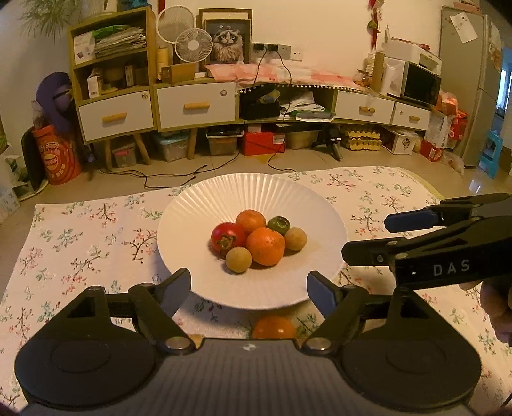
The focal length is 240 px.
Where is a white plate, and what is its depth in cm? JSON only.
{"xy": [214, 201], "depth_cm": 31.2}
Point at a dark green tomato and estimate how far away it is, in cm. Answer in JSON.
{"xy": [280, 224], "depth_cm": 27.0}
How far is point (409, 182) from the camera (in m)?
0.427
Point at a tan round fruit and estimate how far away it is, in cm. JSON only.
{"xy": [239, 259], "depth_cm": 23.0}
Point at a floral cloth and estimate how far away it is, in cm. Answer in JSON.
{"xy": [77, 246], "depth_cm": 27.2}
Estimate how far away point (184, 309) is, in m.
0.222
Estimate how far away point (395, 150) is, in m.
1.388
